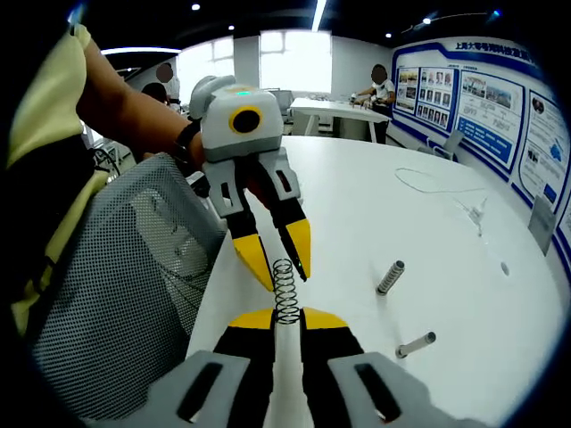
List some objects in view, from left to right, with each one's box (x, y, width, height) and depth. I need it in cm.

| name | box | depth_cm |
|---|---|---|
| gray mesh chair | [269, 89, 25, 34] | 279.7 |
| white table | [290, 98, 101, 45] | 181.7 |
| blue white wall poster | [394, 68, 24, 46] | 279.9 |
| metal bolt | [395, 332, 41, 26] | 13.6 |

